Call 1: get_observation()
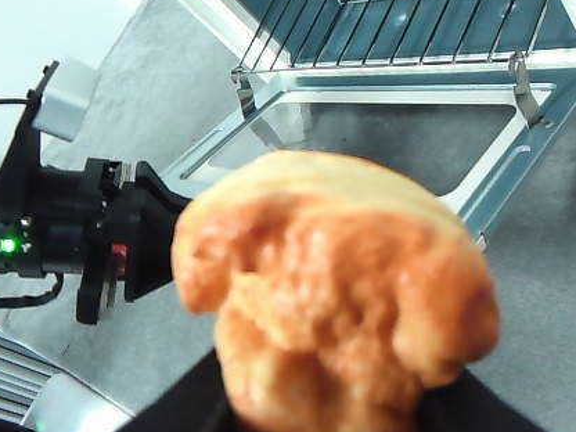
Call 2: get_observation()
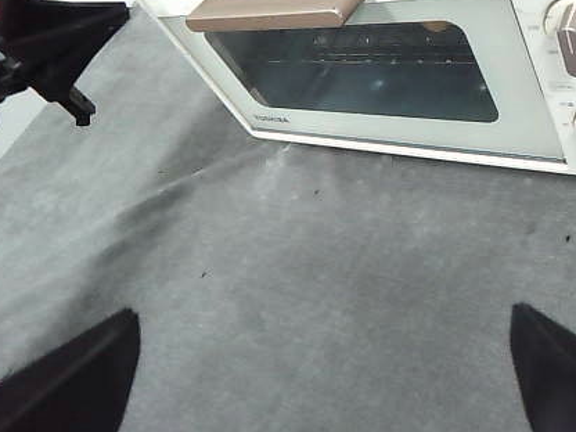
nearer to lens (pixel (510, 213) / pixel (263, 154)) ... pixel (510, 213)
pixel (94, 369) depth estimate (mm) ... 105
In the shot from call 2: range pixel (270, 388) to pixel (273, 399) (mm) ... 8
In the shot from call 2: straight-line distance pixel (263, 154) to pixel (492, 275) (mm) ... 271
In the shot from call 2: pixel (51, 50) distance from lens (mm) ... 483
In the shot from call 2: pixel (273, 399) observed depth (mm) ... 443
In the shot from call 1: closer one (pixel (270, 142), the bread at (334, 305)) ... bread at (334, 305)
